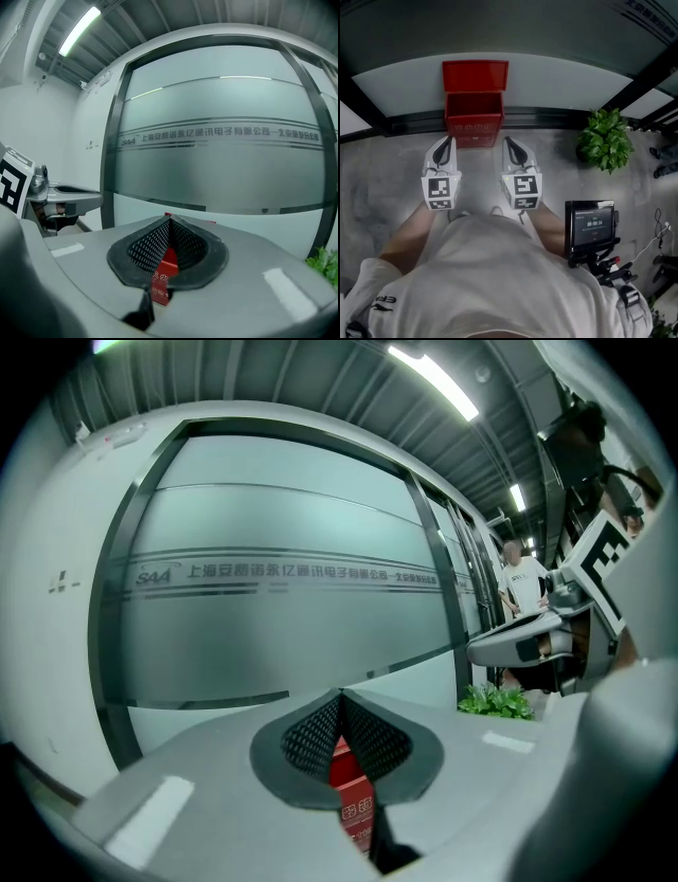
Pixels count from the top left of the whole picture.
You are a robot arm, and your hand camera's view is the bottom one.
From the viewpoint of this photo, the spot at pixel x=447, y=586 is 1128 millimeters away.
Looking through the camera, the spot at pixel x=360, y=537 is about 888 millimeters away.
The camera's distance to the spot at pixel x=335, y=699 comes out to 95 millimeters.
In camera coordinates, the spot at pixel x=429, y=575 has a depth of 1111 millimeters.
Checking the spot at pixel x=314, y=696 against the spot at pixel x=284, y=493, the farther from the camera turns out to be the spot at pixel x=284, y=493.
The spot at pixel x=447, y=586 lies at a distance from the spot at pixel x=335, y=699 of about 1374 millimeters.
In camera coordinates, the spot at pixel x=343, y=642 has a depth of 715 millimeters.
